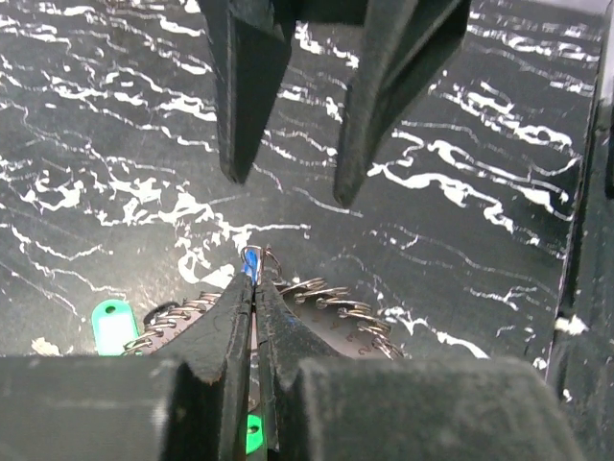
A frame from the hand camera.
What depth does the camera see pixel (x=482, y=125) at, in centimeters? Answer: 37.4
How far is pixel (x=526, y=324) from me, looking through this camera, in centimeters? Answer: 25.7
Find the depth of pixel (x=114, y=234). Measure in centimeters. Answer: 26.2
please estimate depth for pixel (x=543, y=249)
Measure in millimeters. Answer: 295
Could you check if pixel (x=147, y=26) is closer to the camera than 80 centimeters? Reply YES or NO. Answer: YES.
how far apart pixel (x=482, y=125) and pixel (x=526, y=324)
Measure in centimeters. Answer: 18.7
